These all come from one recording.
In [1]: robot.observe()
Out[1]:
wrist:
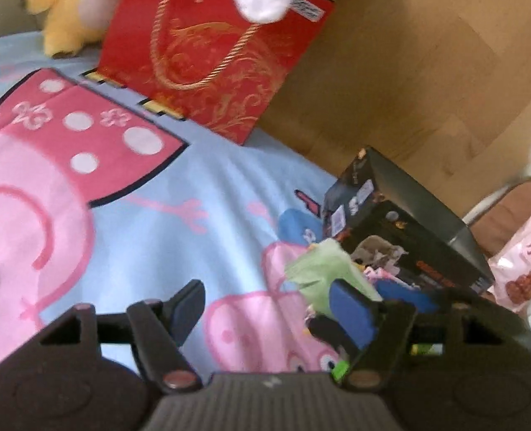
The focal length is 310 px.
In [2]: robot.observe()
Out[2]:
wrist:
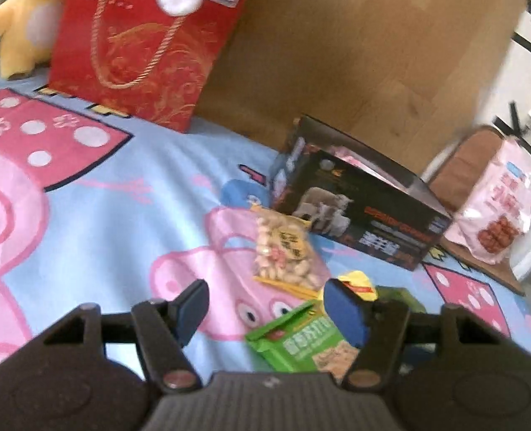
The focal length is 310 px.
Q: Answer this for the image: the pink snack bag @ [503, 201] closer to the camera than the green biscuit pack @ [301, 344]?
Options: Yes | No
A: No
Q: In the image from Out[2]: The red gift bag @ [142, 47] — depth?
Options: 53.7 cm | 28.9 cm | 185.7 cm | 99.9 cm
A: 28.9 cm
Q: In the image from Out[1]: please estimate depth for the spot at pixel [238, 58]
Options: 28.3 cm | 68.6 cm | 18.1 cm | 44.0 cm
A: 28.3 cm
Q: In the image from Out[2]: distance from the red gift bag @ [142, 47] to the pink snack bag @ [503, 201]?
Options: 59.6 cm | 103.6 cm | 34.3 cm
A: 59.6 cm
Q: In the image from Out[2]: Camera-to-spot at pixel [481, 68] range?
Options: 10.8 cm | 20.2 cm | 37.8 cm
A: 37.8 cm
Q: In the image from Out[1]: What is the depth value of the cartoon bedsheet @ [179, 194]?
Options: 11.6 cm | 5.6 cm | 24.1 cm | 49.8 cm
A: 24.1 cm
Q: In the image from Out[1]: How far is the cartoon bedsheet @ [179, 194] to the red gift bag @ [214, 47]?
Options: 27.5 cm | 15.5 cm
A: 15.5 cm
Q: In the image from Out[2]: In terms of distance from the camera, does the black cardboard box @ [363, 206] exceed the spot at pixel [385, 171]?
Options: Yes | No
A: No
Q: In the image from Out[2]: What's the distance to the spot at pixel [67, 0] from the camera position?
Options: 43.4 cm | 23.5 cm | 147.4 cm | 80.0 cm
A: 23.5 cm
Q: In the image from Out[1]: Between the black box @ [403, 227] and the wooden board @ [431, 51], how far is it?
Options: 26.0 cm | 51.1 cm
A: 26.0 cm
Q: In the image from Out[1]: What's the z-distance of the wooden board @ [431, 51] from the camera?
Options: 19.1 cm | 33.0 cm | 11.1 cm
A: 33.0 cm
